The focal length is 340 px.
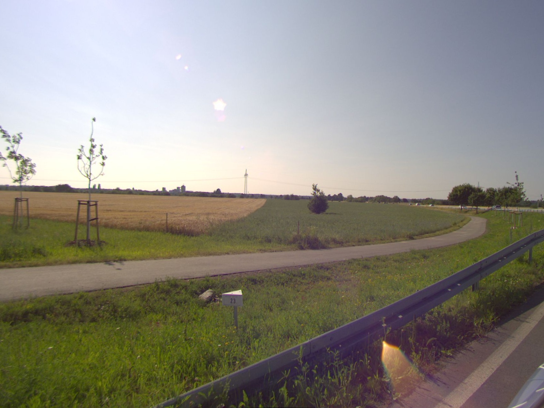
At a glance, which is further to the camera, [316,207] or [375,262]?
[316,207]

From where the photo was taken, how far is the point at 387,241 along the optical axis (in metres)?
22.2

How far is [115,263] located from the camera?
31.9ft

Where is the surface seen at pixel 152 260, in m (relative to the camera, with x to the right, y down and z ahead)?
(-3.66, 1.67, 10.52)

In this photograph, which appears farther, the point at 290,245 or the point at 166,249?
the point at 290,245

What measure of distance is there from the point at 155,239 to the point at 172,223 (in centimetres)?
282

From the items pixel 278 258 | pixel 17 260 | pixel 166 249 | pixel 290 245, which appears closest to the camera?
pixel 17 260

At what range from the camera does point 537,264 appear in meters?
7.69

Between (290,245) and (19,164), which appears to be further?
(19,164)

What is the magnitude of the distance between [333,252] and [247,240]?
182 inches

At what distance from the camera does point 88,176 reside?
46.2ft

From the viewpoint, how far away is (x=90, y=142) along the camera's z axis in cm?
1445

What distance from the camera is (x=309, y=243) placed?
1649 cm

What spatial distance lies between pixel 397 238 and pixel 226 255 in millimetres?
15862

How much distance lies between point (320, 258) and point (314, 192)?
6386cm

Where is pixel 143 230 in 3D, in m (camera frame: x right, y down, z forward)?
(-7.52, 1.48, 20.04)

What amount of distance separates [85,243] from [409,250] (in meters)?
14.8

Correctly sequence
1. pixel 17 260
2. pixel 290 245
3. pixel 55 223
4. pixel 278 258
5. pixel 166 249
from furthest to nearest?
pixel 55 223 > pixel 290 245 > pixel 166 249 > pixel 278 258 > pixel 17 260

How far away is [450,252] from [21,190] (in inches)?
956

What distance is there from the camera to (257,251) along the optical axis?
14.1 metres

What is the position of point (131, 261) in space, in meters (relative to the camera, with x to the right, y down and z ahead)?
(-4.13, 1.64, 10.10)

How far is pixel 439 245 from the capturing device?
20.5 m

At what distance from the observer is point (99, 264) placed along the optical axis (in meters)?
9.44
